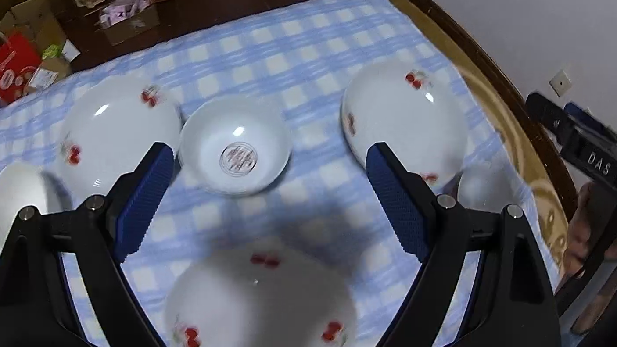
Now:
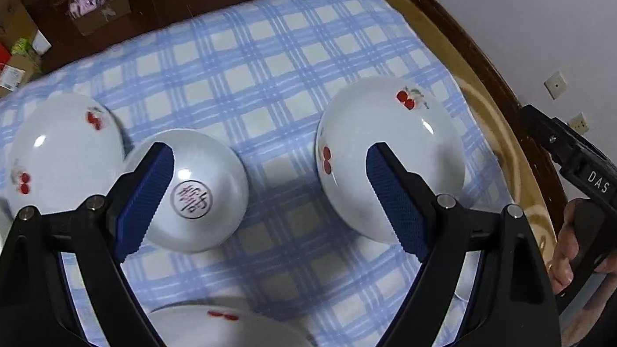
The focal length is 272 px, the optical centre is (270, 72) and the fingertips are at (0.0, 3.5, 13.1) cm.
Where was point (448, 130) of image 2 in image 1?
[451, 106]
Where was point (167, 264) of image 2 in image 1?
[216, 215]
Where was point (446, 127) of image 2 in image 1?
[450, 103]
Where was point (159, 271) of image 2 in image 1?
[208, 222]
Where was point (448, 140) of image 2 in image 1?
[451, 114]
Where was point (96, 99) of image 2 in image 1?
[150, 82]
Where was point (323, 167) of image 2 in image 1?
[348, 130]
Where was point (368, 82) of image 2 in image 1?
[381, 65]
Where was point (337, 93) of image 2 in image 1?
[356, 74]
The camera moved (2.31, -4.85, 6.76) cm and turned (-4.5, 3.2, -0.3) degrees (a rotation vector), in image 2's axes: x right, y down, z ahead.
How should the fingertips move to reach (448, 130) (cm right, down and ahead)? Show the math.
In image 1: (451, 106)
Lens distortion: too large to triangulate
Estimated depth ≈ 27.3 cm
Right of the camera ≈ 21.6 cm
Down from the camera ≈ 7.1 cm
Offset = (right, down, depth) − fingertips = (21.6, 7.1, 27.3) − (0.0, 3.5, 13.1) = (21.6, 3.6, 14.2) cm
Between the fingers? no
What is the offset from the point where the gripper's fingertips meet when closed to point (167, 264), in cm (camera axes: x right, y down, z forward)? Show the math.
In image 1: (216, 215)
Lens distortion: too large to triangulate
Estimated depth ≈ 18.9 cm
Right of the camera ≈ -9.5 cm
Down from the camera ≈ 17.7 cm
Offset = (right, down, depth) − fingertips = (-9.5, 17.7, 18.9) − (0.0, 3.5, 13.1) = (-9.5, 14.2, 5.8) cm
Between the fingers? no
